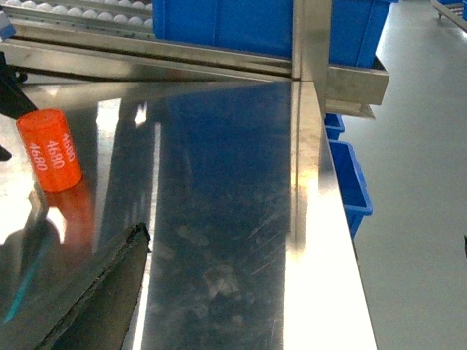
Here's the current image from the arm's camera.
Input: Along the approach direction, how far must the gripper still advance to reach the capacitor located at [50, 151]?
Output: approx. 0.279 m
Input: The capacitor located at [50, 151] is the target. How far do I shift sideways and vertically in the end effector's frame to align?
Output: left 0.246 m, down 0.147 m
